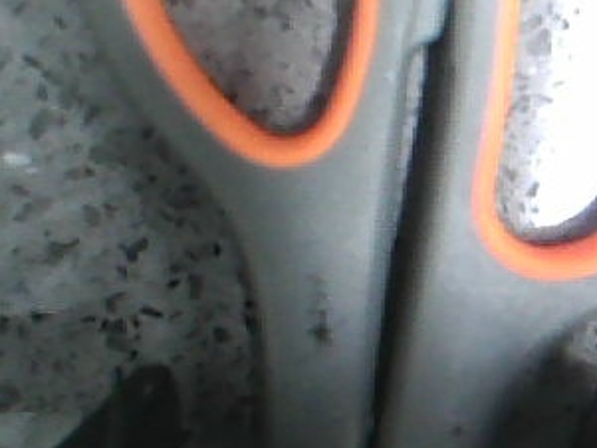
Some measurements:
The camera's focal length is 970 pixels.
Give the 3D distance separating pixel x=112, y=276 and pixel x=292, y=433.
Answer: 0.030 m
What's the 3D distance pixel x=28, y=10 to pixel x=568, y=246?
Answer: 0.072 m
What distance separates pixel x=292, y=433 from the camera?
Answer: 0.119 m
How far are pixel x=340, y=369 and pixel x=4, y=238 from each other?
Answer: 0.045 m
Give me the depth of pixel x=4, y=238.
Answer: 0.127 m
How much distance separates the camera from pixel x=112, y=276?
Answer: 0.127 m
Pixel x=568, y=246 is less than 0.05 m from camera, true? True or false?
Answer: false
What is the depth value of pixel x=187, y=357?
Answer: 0.128 m
